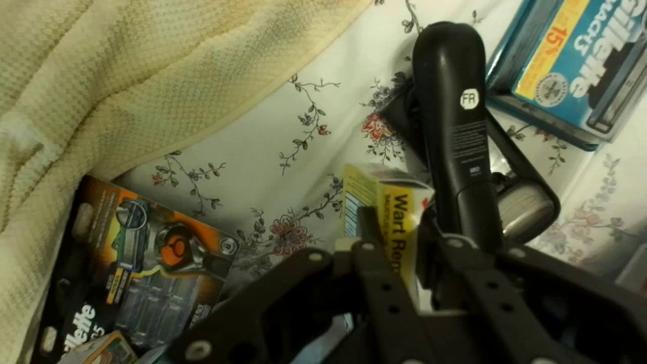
Could you figure out which of the spot at (442,143) and the spot at (74,197) is farther away? Answer: I'd go with the spot at (74,197).
Along the viewing direction, how far away is the spot at (411,214)? Answer: 0.151 m from the camera.
How long would a straight line from the spot at (470,99) to the spot at (442,143) be? Answer: Roughly 0.031 m in a straight line.
Which is the more faraway one, the spot at (444,132) or the spot at (137,197)? Answer: Farther: the spot at (137,197)
Can you tell how far the spot at (295,71) is from the camera? Answer: The camera is 0.261 m from the spot at (295,71).
